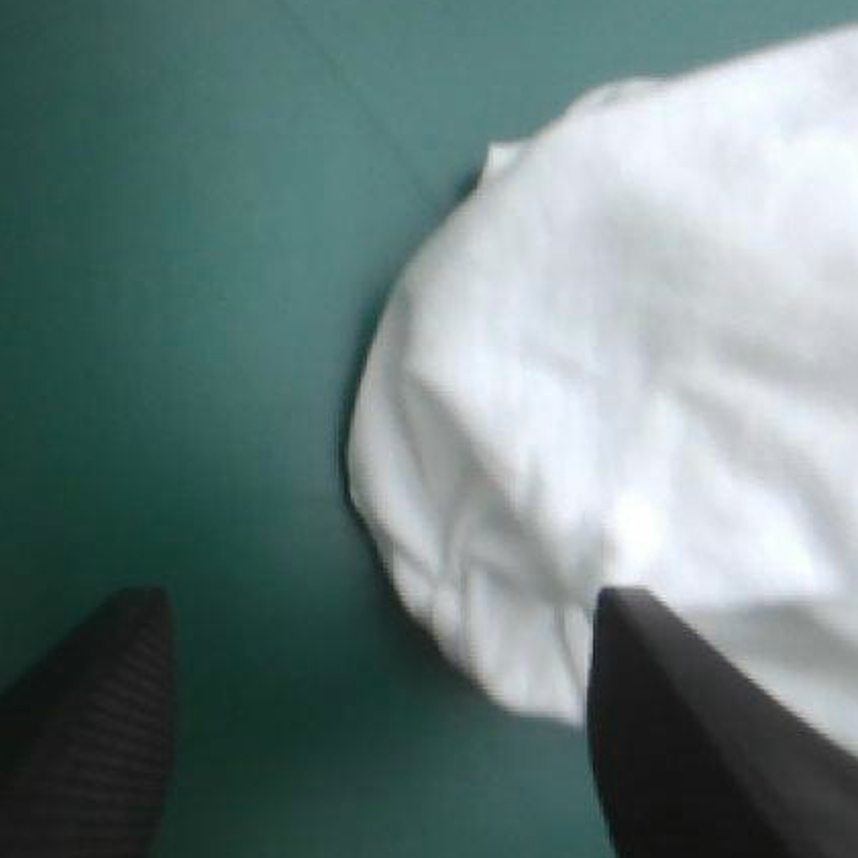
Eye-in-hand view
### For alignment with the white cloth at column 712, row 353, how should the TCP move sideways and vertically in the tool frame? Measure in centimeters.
Right 5.2 centimeters, then up 2.1 centimeters

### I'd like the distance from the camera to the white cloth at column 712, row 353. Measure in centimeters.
16.2 centimeters

